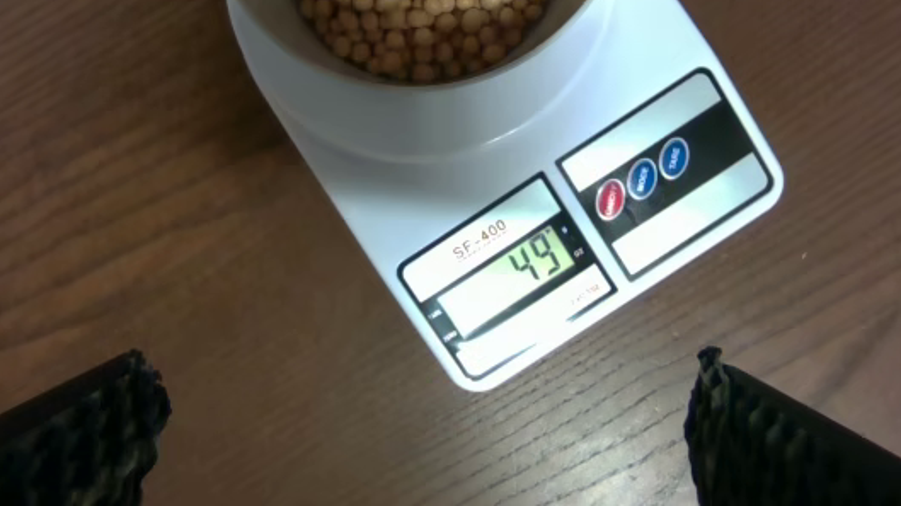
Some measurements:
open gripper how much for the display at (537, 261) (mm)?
Around 17 millimetres, I'd say.
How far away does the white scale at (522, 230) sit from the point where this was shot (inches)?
Somewhere near 8.3 inches.
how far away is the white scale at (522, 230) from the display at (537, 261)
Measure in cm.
Best guess: 1.3 centimetres.
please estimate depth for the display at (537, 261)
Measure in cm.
Depth: 21.2 centimetres.
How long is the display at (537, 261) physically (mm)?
My estimate is 51 millimetres.
